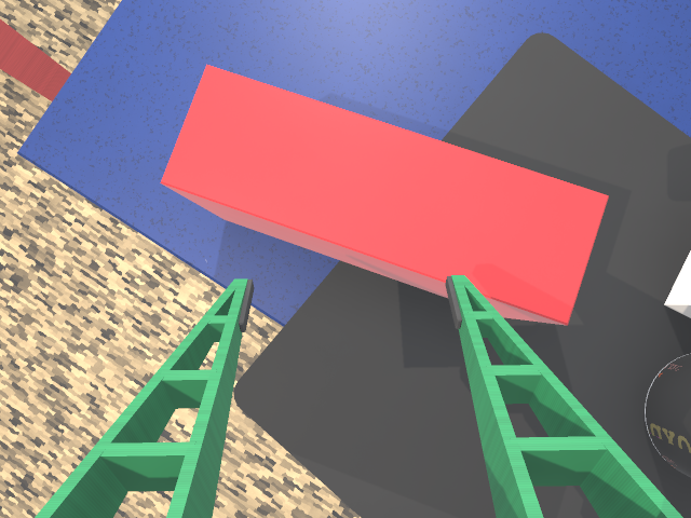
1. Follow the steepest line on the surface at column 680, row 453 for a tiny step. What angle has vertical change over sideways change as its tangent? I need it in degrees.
90
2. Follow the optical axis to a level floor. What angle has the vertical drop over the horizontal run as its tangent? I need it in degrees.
84
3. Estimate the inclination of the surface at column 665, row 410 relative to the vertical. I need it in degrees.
0
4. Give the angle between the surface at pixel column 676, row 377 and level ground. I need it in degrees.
90
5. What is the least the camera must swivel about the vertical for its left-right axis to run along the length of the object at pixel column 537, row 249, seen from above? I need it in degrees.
20
